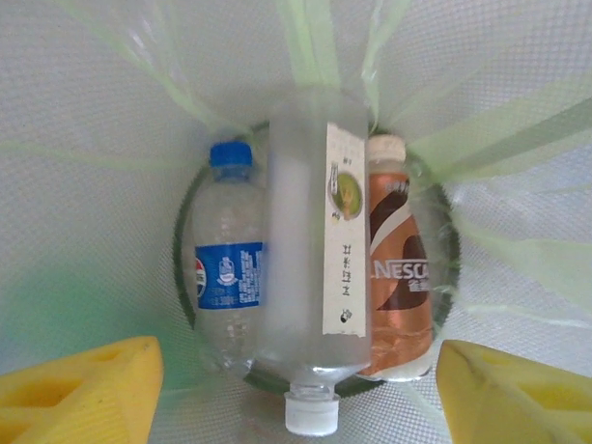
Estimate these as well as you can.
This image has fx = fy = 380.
> How far away from the viewer does the surface at (x=217, y=298) sit?
(A) 24.0 centimeters
(B) 16.1 centimeters
(A)
> Estimate the distance between the camera and the surface at (x=64, y=325).
(A) 8.1 centimeters
(B) 30.2 centimeters
(C) 15.6 centimeters
(C)
> Of the two, the surface at (x=65, y=387) and the surface at (x=89, y=270), which is closest to the camera?
(A) the surface at (x=89, y=270)
(B) the surface at (x=65, y=387)
(B)
> What's the straight distance from the surface at (x=384, y=277) over to the surface at (x=64, y=325)?
(A) 17.3 centimeters
(B) 7.9 centimeters
(A)
